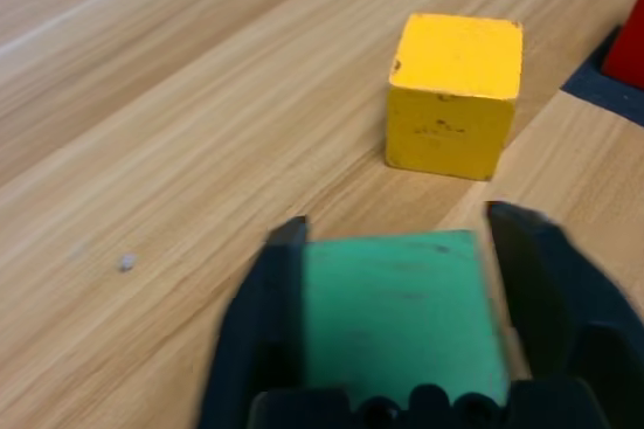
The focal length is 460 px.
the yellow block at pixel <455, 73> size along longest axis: 5.5 cm
